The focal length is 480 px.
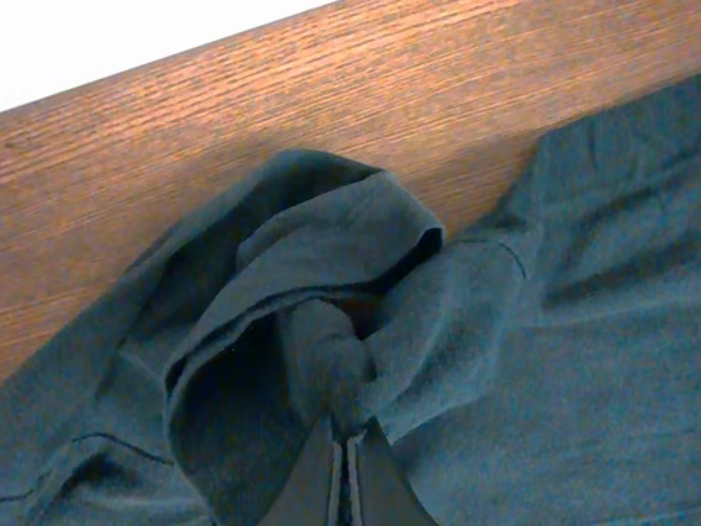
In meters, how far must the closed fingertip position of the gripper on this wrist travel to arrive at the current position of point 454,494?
0.106

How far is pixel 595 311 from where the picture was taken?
18.2cm

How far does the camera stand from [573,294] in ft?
0.601

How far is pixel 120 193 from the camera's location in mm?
199

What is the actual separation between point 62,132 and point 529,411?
0.733 ft

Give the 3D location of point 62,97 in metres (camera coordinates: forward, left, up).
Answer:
(0.205, 0.125, 0.072)

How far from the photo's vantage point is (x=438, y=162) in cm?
19.5

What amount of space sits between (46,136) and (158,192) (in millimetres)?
57

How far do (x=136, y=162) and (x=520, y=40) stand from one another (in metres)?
0.170

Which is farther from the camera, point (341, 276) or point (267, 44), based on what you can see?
point (267, 44)

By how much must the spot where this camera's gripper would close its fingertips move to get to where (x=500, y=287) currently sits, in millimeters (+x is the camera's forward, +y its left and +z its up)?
(76, -55, 25)

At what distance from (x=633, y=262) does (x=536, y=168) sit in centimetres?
5.2

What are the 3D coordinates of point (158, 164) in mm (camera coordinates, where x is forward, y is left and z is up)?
(200, 81, 42)

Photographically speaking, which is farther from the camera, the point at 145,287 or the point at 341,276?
the point at 145,287

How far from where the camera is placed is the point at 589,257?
0.605 feet

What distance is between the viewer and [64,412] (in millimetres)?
179

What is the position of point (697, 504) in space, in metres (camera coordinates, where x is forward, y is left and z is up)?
(0.176, -0.131, -0.091)

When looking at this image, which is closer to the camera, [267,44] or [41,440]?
[41,440]

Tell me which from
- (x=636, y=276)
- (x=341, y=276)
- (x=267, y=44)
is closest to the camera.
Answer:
(x=341, y=276)

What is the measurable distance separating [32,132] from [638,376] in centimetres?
26.8

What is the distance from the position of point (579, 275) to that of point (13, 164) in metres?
0.239

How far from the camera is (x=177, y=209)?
7.78 inches

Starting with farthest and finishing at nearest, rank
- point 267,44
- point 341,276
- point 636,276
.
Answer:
point 267,44 > point 636,276 > point 341,276

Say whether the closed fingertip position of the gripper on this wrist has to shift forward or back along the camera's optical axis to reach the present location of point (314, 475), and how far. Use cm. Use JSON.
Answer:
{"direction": "back", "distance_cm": 2.9}

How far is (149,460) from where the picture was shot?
0.180 metres

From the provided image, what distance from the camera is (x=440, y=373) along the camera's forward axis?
159 millimetres

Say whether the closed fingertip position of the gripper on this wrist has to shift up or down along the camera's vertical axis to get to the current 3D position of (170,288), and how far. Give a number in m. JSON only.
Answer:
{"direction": "up", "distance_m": 0.024}
